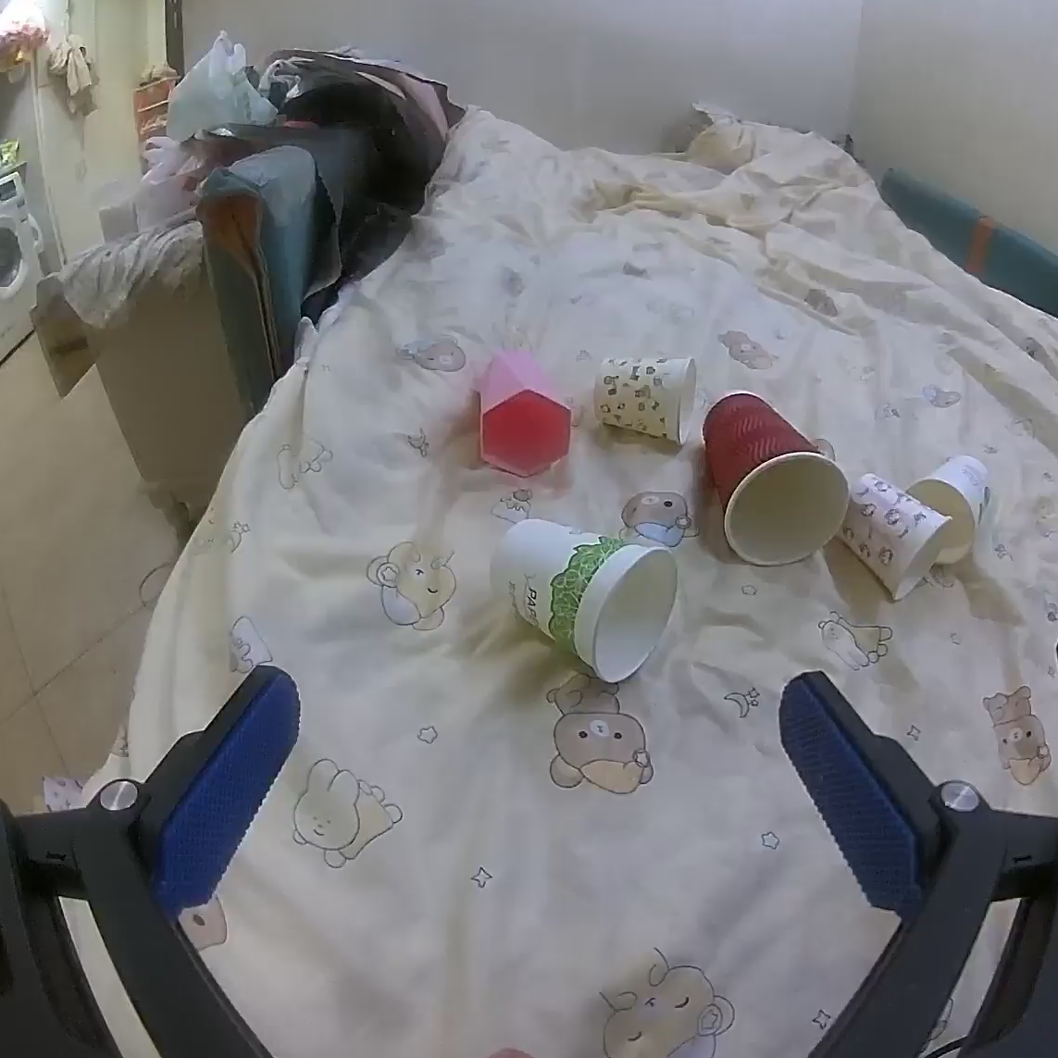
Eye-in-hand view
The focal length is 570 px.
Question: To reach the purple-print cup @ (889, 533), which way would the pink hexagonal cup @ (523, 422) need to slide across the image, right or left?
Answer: right

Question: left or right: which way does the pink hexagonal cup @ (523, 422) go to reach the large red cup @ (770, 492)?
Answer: right

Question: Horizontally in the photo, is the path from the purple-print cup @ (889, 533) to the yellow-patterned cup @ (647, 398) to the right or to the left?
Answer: left

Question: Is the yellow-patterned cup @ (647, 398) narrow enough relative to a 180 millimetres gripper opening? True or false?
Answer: true

